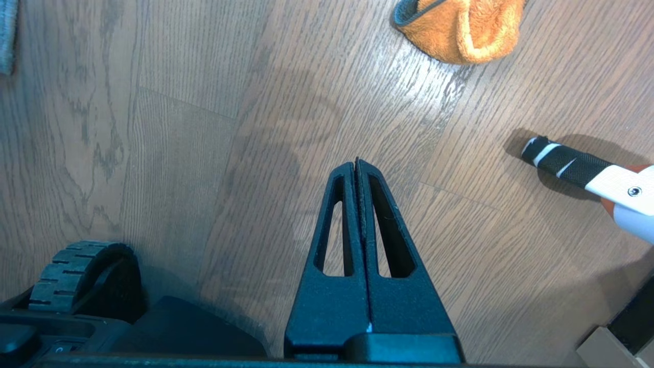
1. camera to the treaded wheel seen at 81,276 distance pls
roughly 0.391 m
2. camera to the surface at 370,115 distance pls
roughly 0.407 m
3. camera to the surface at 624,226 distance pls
roughly 0.330 m
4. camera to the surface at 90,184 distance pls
roughly 0.460 m
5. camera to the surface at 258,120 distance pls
roughly 0.416 m
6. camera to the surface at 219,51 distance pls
roughly 0.389 m
